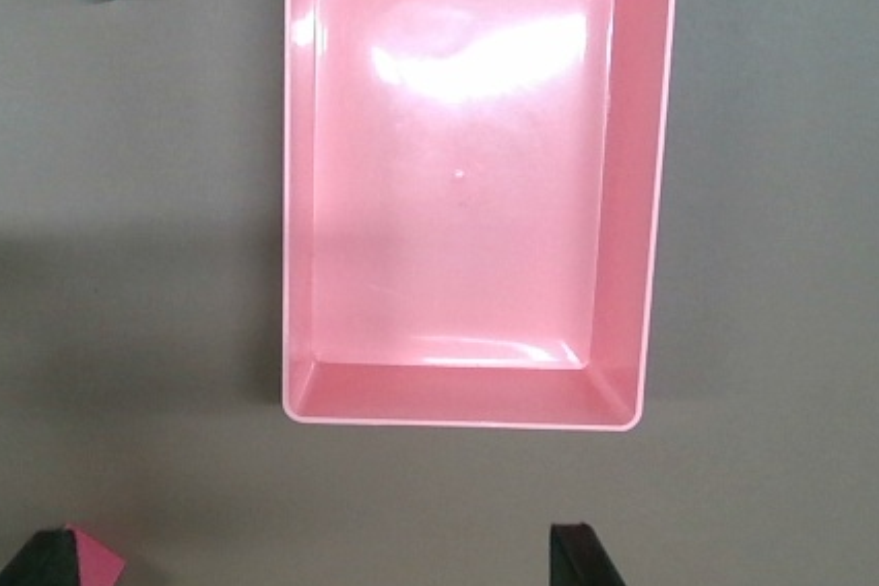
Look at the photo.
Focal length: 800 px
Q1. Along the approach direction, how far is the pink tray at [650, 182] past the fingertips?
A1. 353 millimetres

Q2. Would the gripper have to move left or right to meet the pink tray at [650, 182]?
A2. right

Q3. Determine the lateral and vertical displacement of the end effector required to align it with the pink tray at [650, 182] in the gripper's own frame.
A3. right by 195 millimetres and up by 60 millimetres

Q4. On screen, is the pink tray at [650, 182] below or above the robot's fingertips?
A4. above

